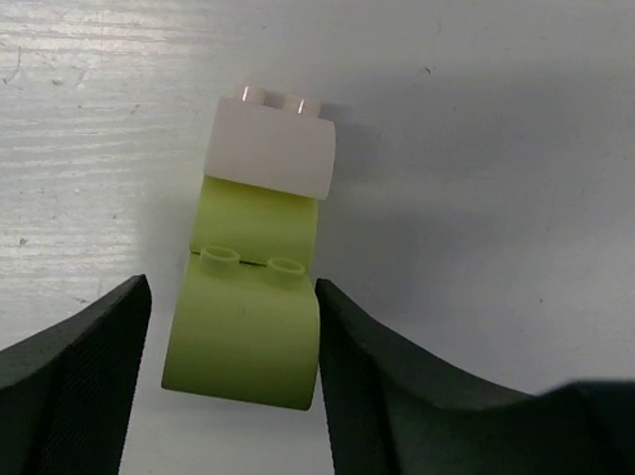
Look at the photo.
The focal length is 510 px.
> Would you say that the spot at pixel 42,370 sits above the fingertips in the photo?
No.
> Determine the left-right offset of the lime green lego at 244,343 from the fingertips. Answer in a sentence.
To line the gripper up with the lime green lego at 244,343, it needs to move 0.5 cm to the right.
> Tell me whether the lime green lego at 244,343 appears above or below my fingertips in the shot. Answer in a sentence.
In the shot, the lime green lego at 244,343 is below the fingertips.
